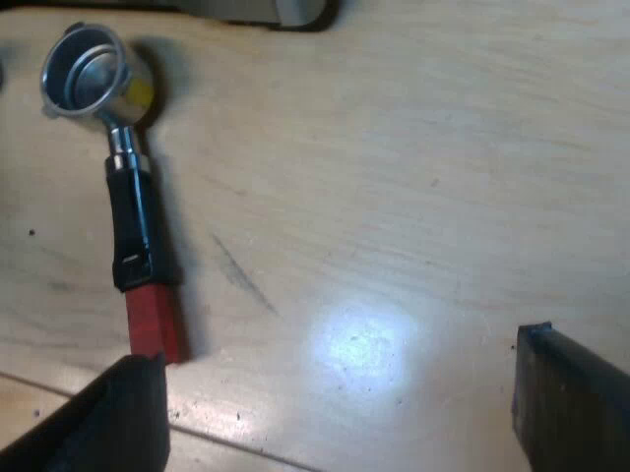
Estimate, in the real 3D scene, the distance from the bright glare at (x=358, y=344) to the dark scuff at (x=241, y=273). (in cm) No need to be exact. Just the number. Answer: 8
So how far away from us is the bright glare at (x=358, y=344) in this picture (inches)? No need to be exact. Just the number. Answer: 13
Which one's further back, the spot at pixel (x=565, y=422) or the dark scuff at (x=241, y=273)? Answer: dark scuff at (x=241, y=273)
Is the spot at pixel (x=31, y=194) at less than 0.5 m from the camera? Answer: yep
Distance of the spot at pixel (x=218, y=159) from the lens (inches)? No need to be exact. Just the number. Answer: 14
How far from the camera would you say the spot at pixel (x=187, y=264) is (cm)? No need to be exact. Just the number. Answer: 36
